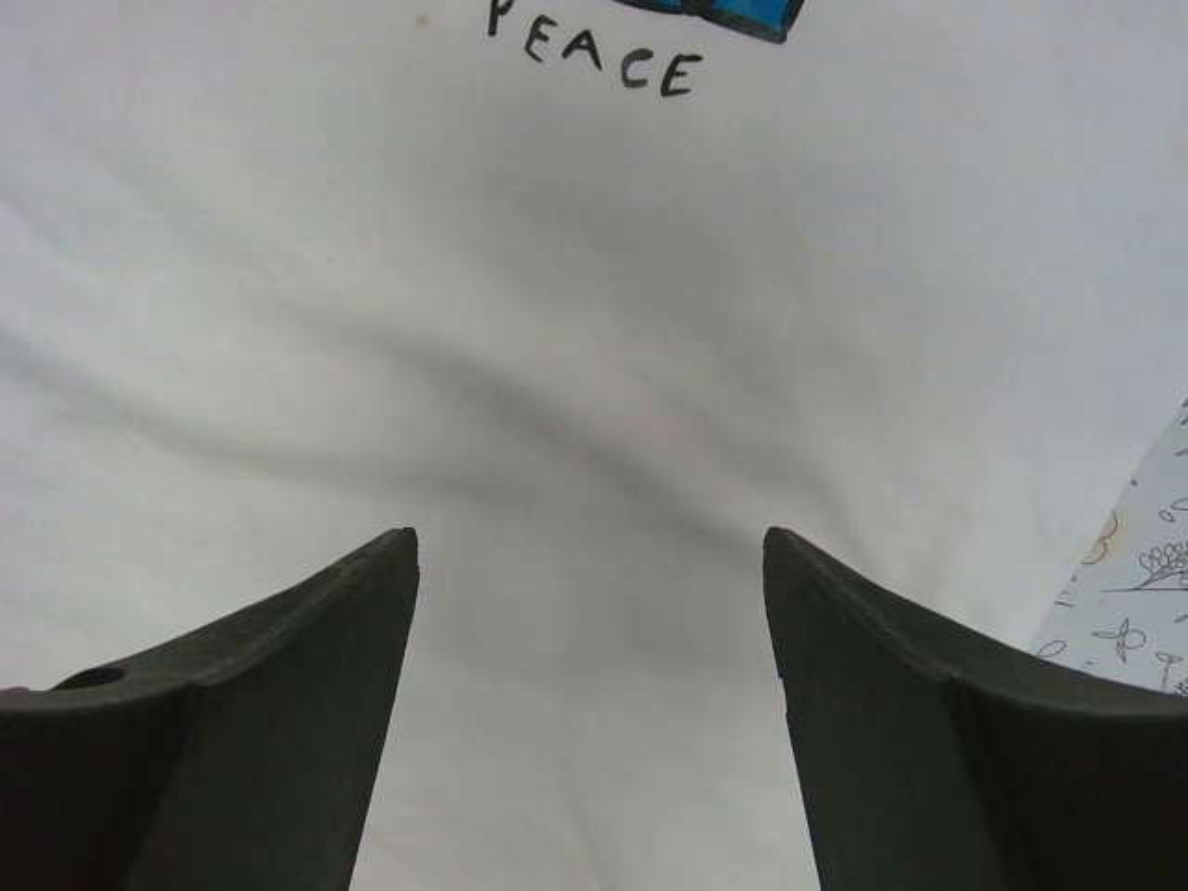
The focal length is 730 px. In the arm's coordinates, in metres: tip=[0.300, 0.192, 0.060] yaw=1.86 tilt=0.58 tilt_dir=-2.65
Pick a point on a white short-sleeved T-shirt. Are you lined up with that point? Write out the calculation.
White short-sleeved T-shirt: pixel (591, 292)
Going straight down, the gripper lands at: (612, 477)
Error right in the picture ≈ -0.006 m
Error up in the picture ≈ 0.048 m
Picture right, in the arm's axes = (cos(yaw), sin(yaw)) = (cos(1.86), sin(1.86)) = (-0.285, 0.958)
Picture up, in the arm's axes = (-sin(yaw), cos(yaw)) = (-0.958, -0.285)
Move = error right × picture right + error up × picture up = -0.006 × (-0.285, 0.958) + 0.048 × (-0.958, -0.285) = (-0.044, -0.019) m
Goal = tip + move = (0.300, 0.192) + (-0.044, -0.019) = (0.256, 0.173) m
Distance to move = √((-0.044)² + (-0.019)²) = 0.048 m
Lined up (within 0.02 m)? 0.048 ≥ 0.02, so no
